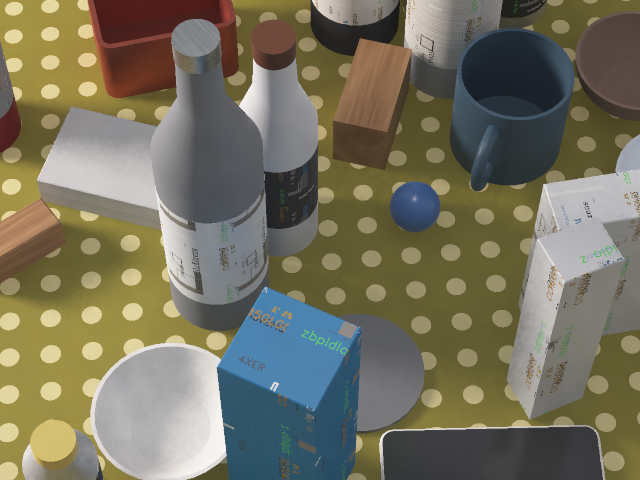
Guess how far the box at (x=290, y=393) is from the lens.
0.96 metres.

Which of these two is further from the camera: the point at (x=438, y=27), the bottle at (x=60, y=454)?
The point at (x=438, y=27).

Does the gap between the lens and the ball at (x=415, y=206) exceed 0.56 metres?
Yes.

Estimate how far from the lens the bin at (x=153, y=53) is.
1.30 metres.

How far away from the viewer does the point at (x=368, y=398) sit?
1.18 metres.

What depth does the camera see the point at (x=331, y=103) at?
1.33 metres.

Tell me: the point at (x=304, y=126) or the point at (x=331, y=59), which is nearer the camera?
The point at (x=304, y=126).

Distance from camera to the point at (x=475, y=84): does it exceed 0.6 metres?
Yes.

